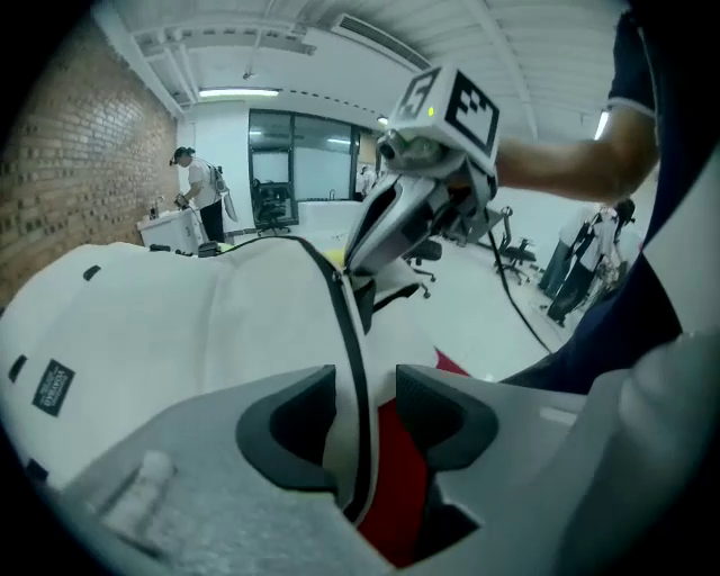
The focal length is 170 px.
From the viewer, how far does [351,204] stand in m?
3.423

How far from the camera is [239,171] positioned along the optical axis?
8.055 feet

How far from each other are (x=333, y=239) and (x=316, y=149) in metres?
2.433

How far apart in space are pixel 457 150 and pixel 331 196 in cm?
458.5

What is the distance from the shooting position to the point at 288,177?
324.8cm

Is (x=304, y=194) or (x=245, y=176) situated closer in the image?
(x=245, y=176)

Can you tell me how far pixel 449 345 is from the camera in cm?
121.4

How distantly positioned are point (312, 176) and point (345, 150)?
1160mm

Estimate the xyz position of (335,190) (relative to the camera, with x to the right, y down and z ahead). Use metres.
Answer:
(-0.694, -2.387, 4.040)

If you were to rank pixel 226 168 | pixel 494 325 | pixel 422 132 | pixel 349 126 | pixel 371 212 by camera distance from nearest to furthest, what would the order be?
pixel 422 132
pixel 371 212
pixel 494 325
pixel 226 168
pixel 349 126

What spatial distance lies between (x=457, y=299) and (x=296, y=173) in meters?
4.006

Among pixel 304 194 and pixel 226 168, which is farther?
pixel 304 194

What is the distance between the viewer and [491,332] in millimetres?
1319

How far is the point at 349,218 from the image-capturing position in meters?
3.532

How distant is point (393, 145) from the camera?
0.122 m

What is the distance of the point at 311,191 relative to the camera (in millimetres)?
3709

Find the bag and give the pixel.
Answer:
(170,339)

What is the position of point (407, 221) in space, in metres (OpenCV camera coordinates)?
(0.033, -0.046, 0.119)
